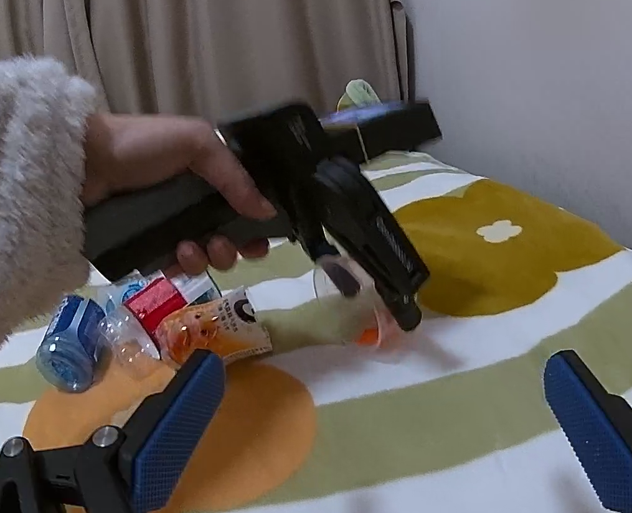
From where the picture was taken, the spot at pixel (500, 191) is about 17.6 inches away.
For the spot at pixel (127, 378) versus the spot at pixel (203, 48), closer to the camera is the spot at pixel (127, 378).
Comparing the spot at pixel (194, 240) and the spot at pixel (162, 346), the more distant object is the spot at pixel (162, 346).
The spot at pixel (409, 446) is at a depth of 7.7 inches.
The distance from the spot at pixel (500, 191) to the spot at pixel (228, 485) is 17.7 inches.
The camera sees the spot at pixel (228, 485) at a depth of 7.6 inches.
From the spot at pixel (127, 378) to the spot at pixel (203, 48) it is 35.3 inches.
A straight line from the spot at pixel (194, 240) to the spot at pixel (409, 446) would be 6.6 inches long.
